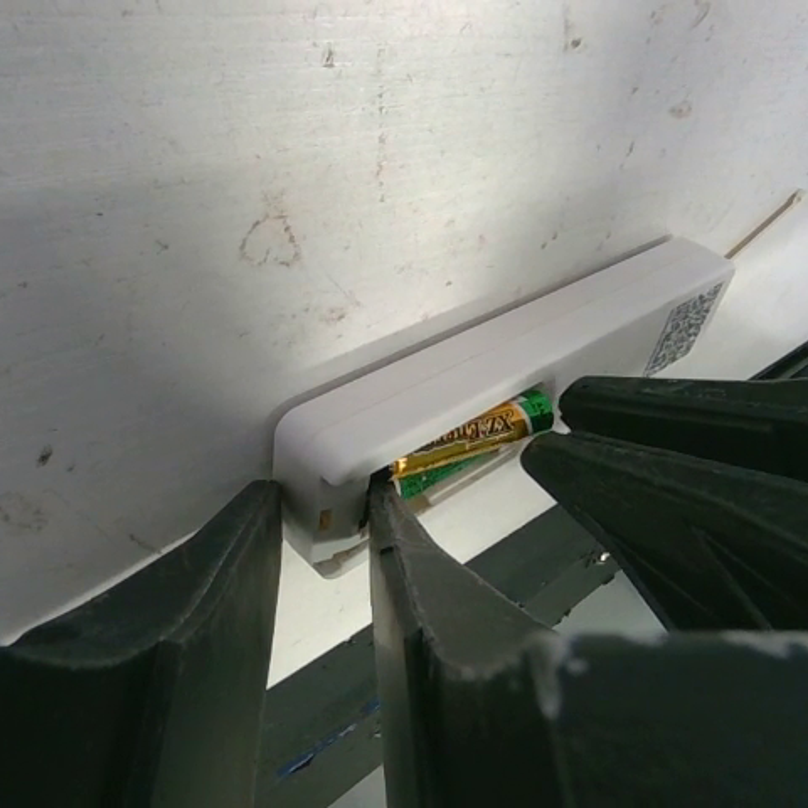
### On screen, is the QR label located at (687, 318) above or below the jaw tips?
above

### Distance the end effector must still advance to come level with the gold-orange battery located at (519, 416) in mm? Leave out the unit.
20

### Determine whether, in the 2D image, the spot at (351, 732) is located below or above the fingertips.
below

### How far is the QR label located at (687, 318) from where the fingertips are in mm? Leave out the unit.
123

